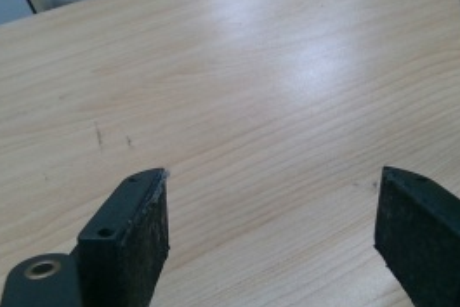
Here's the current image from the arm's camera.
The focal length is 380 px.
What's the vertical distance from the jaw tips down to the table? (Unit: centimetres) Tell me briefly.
I'd estimate 10 centimeters.
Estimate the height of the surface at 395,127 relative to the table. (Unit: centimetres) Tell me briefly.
It's 0 centimeters up.
